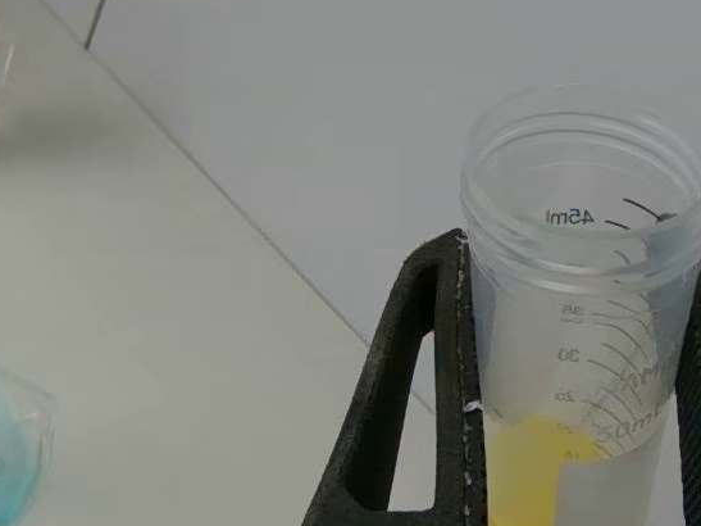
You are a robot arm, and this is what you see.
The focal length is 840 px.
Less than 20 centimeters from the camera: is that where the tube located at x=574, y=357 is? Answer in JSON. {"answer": true}
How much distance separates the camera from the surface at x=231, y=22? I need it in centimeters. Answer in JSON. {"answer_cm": 50.2}
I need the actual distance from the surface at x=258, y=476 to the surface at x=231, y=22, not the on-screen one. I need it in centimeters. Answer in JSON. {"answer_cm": 25.5}
